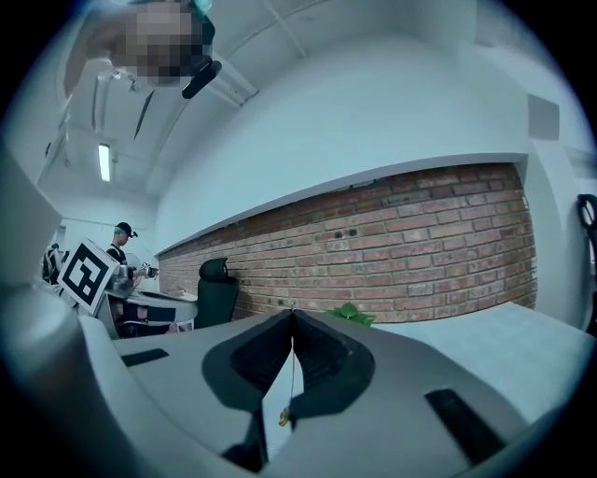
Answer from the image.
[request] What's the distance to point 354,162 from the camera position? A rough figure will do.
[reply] 0.53 meters
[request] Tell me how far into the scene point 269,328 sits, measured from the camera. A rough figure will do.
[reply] 0.08 meters
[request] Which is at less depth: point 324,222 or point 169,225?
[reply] point 324,222
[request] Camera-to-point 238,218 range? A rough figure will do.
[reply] 0.96 meters
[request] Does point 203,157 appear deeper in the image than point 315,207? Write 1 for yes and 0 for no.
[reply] 1
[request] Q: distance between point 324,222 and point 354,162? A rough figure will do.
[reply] 0.32 meters
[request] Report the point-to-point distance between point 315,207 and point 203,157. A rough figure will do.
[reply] 1.59 meters
